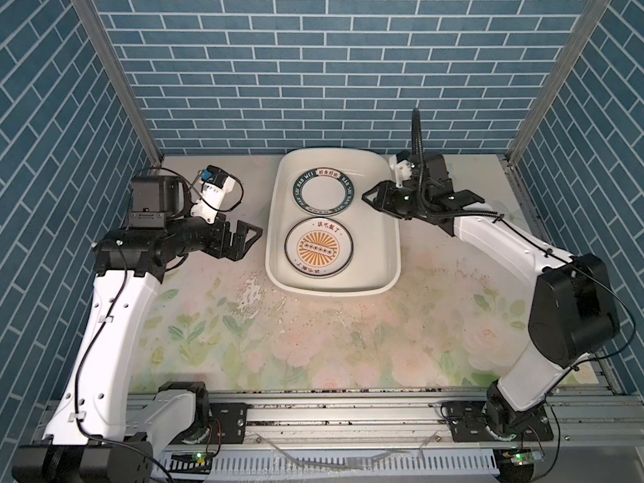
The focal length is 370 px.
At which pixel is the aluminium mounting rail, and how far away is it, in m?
(300, 426), 0.764 m
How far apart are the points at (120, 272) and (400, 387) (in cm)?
63.4
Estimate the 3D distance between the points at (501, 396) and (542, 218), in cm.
65.9
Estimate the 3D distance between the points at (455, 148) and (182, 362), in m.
1.018
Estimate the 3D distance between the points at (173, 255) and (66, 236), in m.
0.464
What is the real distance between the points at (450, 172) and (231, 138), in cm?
72.5
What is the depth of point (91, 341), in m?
0.415
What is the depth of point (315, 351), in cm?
84.7
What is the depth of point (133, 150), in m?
1.141
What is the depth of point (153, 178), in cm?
53.4
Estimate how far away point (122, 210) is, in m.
1.071
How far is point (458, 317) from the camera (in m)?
0.897
